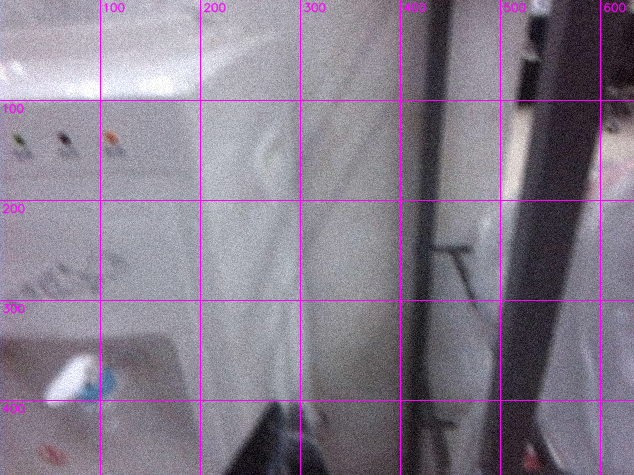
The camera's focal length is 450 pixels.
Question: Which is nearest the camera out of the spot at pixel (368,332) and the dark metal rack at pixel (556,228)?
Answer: the dark metal rack at pixel (556,228)

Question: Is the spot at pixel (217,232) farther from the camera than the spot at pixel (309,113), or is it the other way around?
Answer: the spot at pixel (309,113)

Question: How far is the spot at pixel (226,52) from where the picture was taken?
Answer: 30.1 cm

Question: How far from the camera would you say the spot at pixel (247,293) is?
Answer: 32.1 cm

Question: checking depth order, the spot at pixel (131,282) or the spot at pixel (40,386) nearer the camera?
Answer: the spot at pixel (131,282)

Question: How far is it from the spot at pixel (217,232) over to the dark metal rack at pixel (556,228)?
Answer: 17.1 cm

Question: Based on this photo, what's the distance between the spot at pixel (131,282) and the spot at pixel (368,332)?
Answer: 44.0 cm

